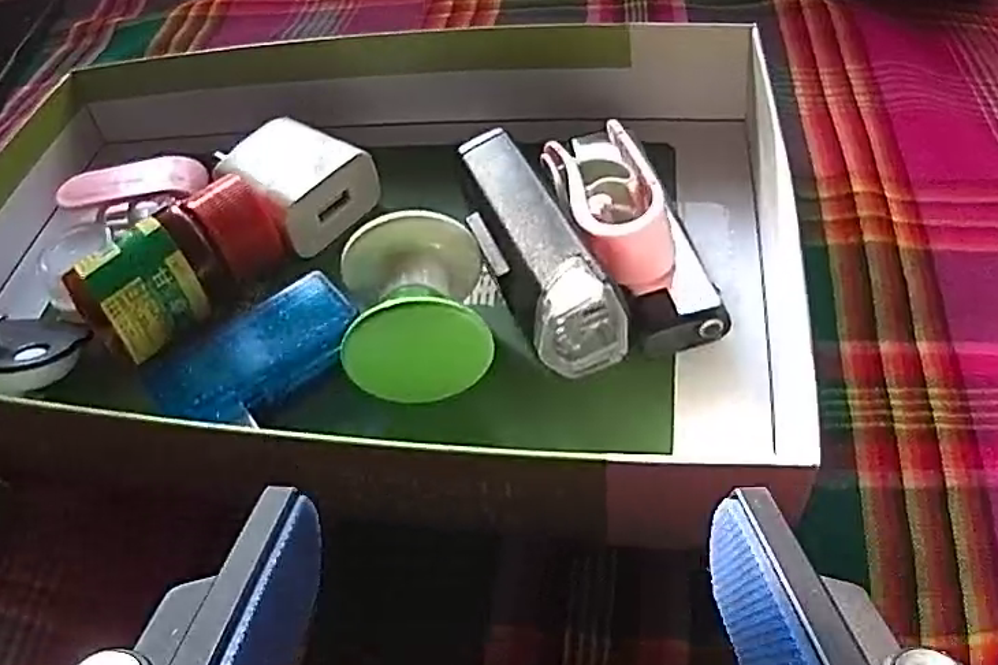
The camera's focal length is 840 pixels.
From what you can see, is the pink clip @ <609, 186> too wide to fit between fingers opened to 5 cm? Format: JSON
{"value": false}

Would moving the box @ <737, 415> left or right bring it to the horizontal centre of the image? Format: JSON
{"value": "left"}

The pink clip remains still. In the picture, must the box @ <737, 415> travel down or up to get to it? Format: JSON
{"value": "up"}

